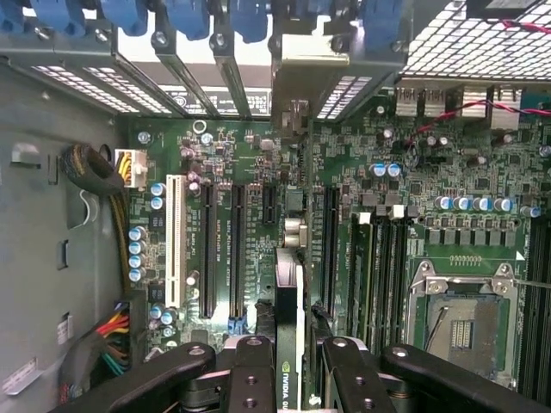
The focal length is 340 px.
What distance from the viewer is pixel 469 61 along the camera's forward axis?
0.166m

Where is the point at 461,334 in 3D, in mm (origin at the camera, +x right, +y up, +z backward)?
(130, -86, -234)

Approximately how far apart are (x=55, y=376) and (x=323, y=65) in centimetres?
18.9

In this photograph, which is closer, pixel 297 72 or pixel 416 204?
pixel 297 72

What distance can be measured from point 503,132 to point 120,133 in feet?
0.811

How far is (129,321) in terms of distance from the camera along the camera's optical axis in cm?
21.0

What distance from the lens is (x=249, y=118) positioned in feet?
0.723

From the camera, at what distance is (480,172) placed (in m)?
0.229

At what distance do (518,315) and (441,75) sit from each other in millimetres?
175

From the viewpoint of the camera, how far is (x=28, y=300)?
0.148 meters

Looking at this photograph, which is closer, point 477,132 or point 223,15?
point 223,15

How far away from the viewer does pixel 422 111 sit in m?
0.213

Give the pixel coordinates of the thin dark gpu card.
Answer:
(290,292)

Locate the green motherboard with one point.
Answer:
(413, 215)

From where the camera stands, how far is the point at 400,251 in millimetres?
229

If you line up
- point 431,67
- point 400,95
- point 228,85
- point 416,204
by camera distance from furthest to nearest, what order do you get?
point 416,204 > point 400,95 > point 431,67 > point 228,85

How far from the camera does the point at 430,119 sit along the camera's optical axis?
22.2 cm

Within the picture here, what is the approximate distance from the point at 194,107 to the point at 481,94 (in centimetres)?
16.9

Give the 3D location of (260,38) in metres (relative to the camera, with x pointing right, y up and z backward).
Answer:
(-0.005, 0.057, -0.112)
